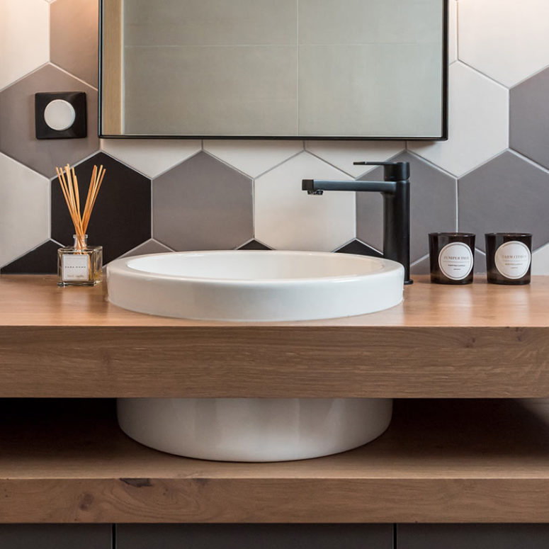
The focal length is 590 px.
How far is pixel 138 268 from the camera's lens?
102 centimetres

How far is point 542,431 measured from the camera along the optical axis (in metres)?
0.98

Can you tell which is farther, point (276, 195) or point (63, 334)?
point (276, 195)

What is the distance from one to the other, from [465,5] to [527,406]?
0.85 meters

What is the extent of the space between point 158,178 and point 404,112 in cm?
56

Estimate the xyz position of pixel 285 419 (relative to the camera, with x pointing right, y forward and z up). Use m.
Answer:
(0.02, 0.84, -0.21)

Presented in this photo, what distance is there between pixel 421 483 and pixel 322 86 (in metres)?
0.84

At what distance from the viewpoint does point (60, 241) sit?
1.31 meters

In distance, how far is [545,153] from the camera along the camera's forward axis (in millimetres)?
1294

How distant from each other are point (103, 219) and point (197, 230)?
0.21 metres

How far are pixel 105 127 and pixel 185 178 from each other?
203 mm

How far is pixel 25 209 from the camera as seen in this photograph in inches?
51.3

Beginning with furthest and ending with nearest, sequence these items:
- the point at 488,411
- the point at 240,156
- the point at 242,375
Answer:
1. the point at 240,156
2. the point at 488,411
3. the point at 242,375

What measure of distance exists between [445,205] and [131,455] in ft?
2.77

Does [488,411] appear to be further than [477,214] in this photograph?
No

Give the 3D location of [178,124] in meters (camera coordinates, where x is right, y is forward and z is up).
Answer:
(-0.21, 1.27, 0.33)

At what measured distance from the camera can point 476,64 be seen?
128 cm

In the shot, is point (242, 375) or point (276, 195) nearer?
point (242, 375)

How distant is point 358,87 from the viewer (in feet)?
4.16

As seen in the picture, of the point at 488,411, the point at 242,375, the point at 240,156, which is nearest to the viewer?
the point at 242,375

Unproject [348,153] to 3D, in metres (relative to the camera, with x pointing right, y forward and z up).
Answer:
(0.16, 1.30, 0.27)

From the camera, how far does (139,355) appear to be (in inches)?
30.0

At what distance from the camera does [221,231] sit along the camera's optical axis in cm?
131
